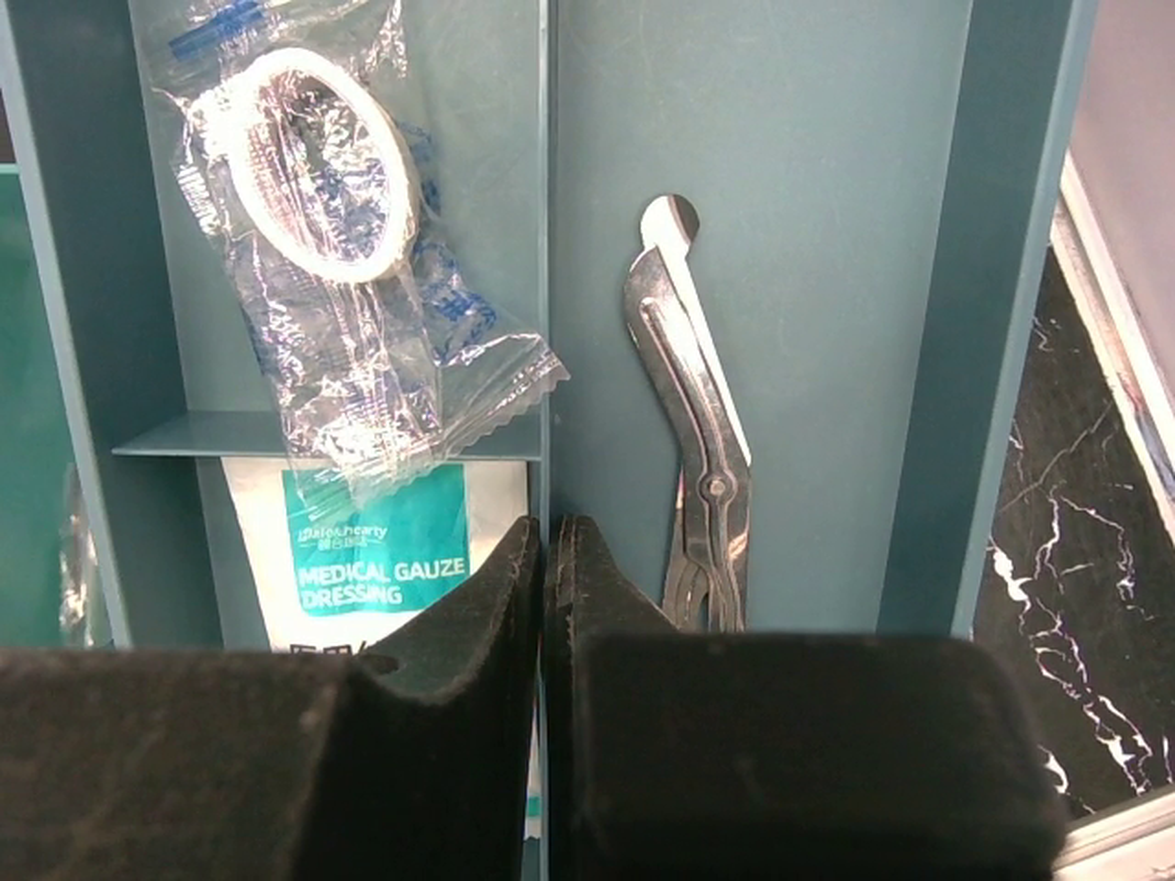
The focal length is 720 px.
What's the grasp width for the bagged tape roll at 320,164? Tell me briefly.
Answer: 1.1 in wide.
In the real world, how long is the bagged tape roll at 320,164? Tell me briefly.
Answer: 1.5 in or so.
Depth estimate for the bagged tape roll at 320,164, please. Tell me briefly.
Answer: 4.6 in from the camera.
